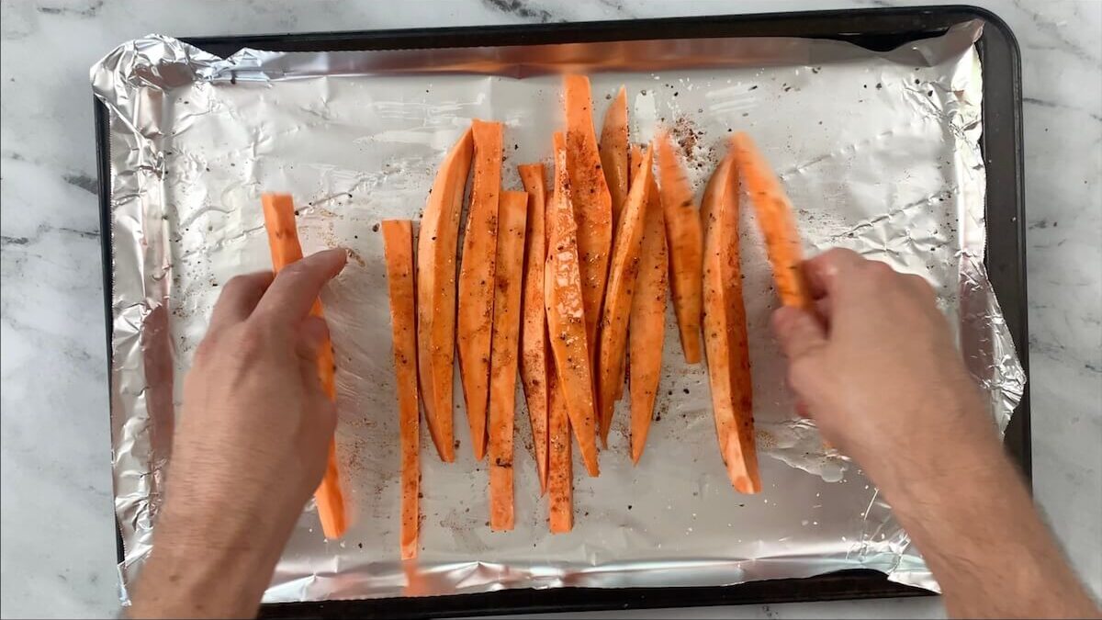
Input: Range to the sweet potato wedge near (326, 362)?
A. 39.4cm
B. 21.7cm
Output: A
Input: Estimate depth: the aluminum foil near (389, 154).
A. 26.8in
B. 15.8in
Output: B
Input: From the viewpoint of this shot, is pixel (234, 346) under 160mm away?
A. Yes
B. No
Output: B
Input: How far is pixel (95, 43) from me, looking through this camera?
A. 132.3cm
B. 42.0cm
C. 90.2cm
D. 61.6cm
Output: B
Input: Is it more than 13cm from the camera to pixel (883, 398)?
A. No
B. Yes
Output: B
